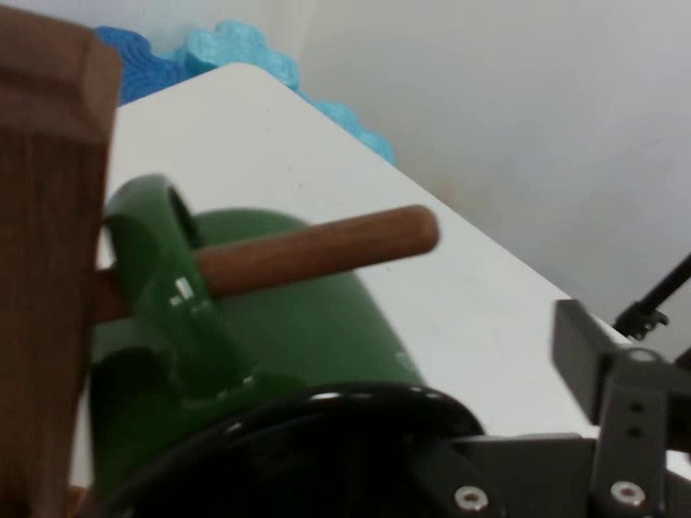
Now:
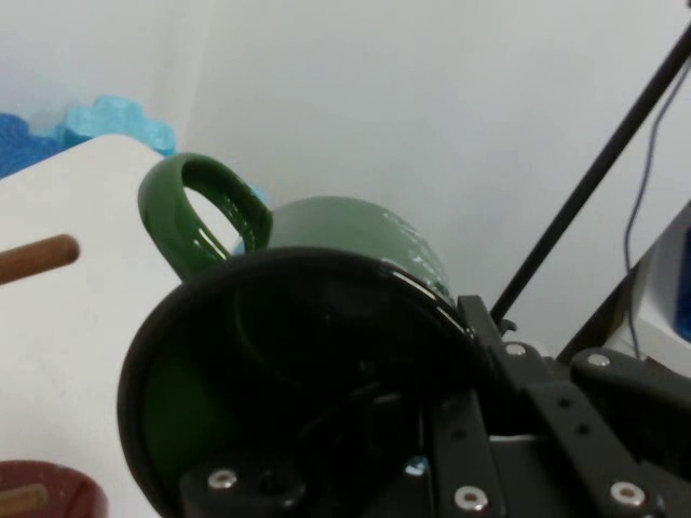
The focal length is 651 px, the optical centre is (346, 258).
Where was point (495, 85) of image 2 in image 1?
[664, 37]
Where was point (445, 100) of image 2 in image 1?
[600, 50]
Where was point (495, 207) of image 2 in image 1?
[639, 177]
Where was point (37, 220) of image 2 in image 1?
[167, 154]
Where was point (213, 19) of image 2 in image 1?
out of view
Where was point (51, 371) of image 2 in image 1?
hidden
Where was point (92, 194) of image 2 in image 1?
[223, 129]
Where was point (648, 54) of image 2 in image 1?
out of view
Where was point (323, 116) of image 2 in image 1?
[451, 59]
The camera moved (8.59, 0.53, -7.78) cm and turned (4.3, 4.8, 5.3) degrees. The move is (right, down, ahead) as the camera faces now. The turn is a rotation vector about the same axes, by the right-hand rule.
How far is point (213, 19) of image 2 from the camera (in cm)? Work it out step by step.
Match in image 1: out of view, so can't triangulate
Depth by eye ~ 107.5 cm
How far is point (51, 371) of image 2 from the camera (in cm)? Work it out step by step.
Match in image 1: hidden, so can't triangulate
Depth by eye ~ 49.5 cm
